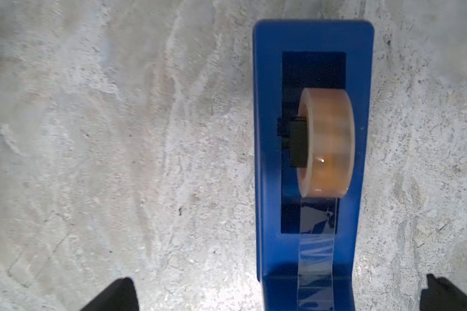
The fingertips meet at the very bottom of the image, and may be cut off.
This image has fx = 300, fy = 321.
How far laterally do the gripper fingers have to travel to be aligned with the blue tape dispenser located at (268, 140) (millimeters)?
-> left 3mm
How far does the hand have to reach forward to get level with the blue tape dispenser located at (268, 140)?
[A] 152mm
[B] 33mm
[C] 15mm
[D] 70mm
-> D
